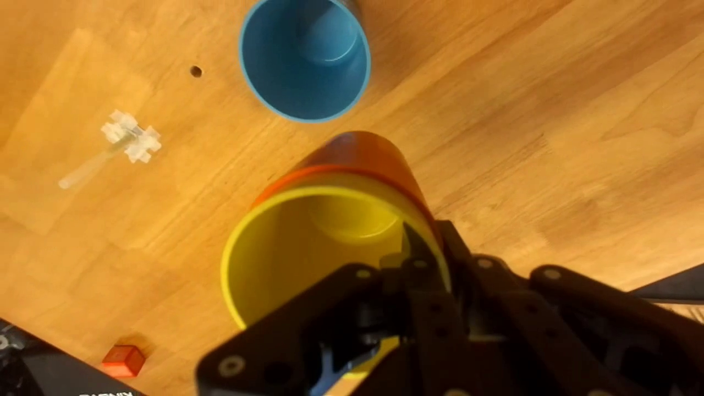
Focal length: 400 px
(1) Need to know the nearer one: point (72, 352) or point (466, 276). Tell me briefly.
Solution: Point (466, 276), by the look of it.
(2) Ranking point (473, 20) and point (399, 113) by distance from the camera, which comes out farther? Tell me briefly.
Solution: That would be point (399, 113).
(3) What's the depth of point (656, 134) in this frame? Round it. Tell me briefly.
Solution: The camera is 33 cm from point (656, 134).
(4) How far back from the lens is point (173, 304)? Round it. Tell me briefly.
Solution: Depth: 52 cm.
